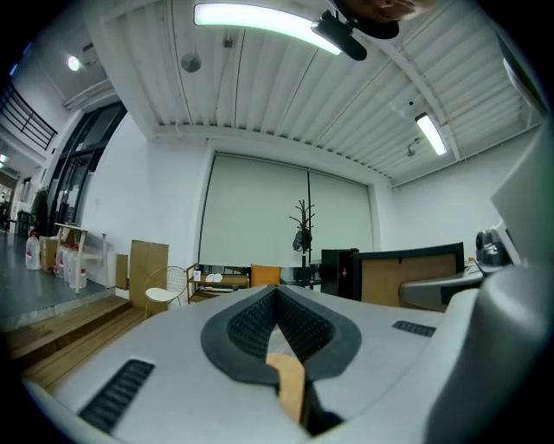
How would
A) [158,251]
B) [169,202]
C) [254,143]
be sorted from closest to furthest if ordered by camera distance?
1. [158,251]
2. [169,202]
3. [254,143]

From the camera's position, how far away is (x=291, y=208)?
221.0 cm

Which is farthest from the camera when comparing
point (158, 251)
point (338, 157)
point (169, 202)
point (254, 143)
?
point (338, 157)

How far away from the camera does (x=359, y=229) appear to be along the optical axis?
8.411ft

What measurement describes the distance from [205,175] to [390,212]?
4.256 meters

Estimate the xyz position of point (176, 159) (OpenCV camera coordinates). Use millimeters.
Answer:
(-1549, -931, 1666)

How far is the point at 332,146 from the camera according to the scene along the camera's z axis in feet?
7.388

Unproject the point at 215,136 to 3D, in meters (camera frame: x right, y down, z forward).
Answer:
(-0.935, -1.316, 1.779)

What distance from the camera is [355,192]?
9.035 feet

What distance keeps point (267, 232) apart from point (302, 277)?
2.712 feet

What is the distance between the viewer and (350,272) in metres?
1.698

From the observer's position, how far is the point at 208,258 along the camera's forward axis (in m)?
1.704

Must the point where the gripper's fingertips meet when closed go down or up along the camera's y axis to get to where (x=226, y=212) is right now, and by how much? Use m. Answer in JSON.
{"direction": "up", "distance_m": 0.161}

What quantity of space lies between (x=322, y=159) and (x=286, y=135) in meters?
0.804

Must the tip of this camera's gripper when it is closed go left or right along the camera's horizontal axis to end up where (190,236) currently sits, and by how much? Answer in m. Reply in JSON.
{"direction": "left", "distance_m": 1.129}

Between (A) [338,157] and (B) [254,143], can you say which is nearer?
(B) [254,143]

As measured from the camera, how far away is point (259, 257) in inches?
74.96

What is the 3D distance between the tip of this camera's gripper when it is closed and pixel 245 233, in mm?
1871

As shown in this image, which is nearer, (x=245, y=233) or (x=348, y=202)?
(x=245, y=233)

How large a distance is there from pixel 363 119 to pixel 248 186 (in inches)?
84.52

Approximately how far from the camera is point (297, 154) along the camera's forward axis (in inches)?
85.59

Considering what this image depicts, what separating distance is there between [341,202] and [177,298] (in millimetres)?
3232

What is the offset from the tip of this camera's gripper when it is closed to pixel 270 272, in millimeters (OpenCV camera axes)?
(-63, 648, 1526)

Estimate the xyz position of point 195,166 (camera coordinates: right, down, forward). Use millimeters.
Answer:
(-1215, -813, 1741)

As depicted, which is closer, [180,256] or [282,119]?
[180,256]

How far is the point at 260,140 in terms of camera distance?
6.460 feet

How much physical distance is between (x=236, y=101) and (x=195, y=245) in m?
2.079
